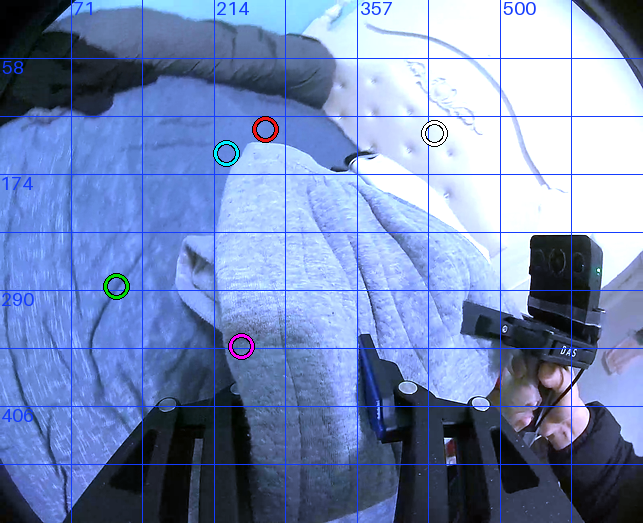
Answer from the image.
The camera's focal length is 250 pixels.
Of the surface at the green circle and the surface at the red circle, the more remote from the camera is the surface at the red circle.
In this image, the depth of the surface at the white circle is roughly 64.8 cm.
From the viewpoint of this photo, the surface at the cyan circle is 42.9 cm away.
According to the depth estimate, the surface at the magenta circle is 7.8 cm from the camera.
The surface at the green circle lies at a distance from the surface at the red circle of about 53.9 cm.
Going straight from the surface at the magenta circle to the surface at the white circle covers 83.9 cm.
